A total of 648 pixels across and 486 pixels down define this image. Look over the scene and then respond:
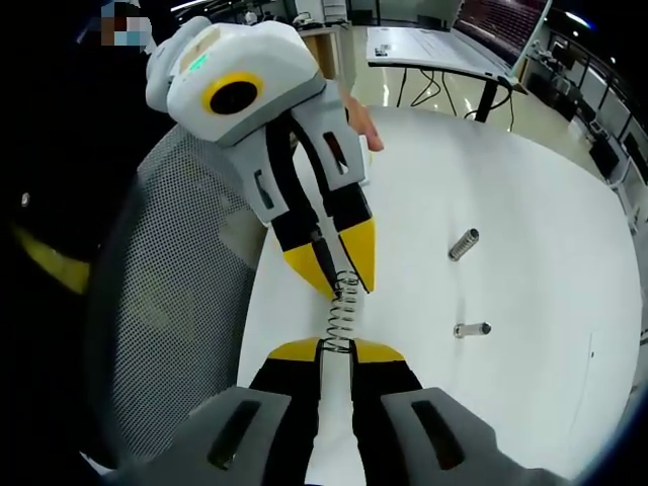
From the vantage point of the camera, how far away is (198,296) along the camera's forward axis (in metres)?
0.209

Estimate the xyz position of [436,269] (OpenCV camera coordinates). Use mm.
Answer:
(120, 26, 226)

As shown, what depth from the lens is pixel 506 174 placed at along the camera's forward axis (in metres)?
0.267

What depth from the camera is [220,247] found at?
23.9cm

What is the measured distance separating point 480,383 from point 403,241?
0.655ft

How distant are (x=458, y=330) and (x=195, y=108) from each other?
276 millimetres

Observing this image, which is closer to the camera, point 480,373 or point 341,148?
point 341,148

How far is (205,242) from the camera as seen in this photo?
219mm

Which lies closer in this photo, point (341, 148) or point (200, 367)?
point (341, 148)

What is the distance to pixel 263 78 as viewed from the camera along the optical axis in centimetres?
6.8

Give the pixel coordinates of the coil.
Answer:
(347, 305)

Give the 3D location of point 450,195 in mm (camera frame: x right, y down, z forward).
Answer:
(165, -72, 262)

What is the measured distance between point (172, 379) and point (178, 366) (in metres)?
0.019

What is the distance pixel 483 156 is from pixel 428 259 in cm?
24.3

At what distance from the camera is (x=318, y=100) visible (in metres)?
0.103

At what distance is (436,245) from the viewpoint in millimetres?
237

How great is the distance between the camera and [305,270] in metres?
0.137
